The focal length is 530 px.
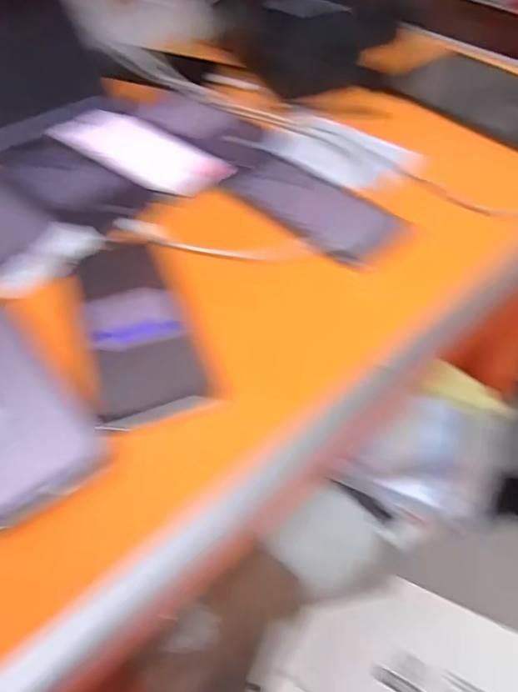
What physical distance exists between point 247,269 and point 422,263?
13.8 cm

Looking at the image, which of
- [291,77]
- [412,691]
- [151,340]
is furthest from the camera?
[291,77]

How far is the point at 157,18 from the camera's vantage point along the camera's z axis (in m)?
0.659

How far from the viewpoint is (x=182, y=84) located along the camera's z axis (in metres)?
0.613

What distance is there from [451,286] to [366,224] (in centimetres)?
9.4

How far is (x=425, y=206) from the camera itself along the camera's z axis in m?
0.455

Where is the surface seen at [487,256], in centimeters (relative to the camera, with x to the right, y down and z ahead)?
(17.8, -7.0, 41.0)

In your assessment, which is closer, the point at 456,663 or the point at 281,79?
the point at 456,663

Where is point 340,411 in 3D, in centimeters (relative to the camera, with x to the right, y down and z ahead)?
(5.3, 4.3, 34.4)

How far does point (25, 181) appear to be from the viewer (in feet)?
1.551

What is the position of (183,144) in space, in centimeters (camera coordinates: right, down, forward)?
(-7.7, -20.7, 54.0)

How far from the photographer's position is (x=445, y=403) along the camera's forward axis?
0.861m

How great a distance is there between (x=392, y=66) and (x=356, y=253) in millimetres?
353

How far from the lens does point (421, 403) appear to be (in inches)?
33.92

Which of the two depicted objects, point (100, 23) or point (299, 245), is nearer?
point (299, 245)

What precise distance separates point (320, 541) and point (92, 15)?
0.842 metres

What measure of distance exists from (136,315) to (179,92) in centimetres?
35.4

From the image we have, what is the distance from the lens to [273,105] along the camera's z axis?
2.018ft

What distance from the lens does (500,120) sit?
30.56 inches

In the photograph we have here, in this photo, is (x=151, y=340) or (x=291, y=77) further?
(x=291, y=77)

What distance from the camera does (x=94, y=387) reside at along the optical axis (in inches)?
13.18

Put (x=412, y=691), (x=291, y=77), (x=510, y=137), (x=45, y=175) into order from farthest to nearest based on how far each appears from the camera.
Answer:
(x=510, y=137) → (x=291, y=77) → (x=45, y=175) → (x=412, y=691)

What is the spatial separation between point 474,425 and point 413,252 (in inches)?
21.41
